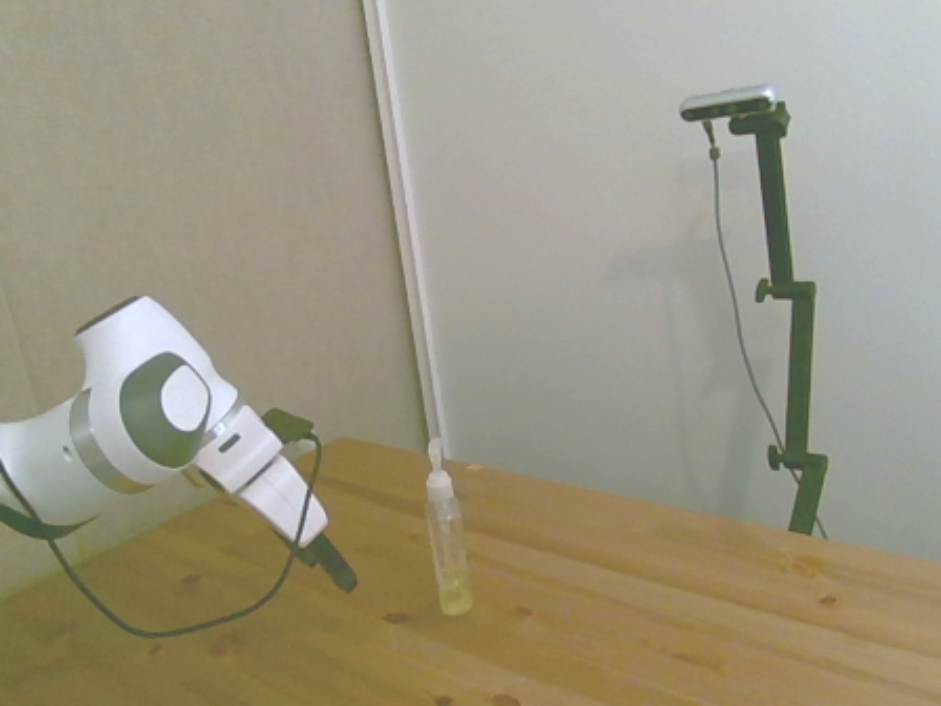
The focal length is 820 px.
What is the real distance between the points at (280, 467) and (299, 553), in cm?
19.4
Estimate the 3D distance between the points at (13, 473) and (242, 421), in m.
0.19
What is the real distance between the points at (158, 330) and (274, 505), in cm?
18.0
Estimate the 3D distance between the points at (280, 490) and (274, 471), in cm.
1.8
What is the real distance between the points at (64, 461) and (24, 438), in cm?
4.9
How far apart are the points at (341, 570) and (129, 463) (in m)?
0.26
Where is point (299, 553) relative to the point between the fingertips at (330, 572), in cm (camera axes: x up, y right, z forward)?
1.4, -3.7, 2.1
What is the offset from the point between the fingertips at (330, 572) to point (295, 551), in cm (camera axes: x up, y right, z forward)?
1.7, -4.1, 1.8
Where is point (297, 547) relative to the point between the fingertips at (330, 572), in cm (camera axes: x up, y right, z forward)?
2.2, -3.9, 1.9
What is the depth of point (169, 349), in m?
0.71
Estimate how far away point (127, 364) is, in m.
0.66
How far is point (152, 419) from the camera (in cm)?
63.3
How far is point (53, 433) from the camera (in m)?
0.64
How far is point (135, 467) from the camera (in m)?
0.64
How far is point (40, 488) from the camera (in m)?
0.65
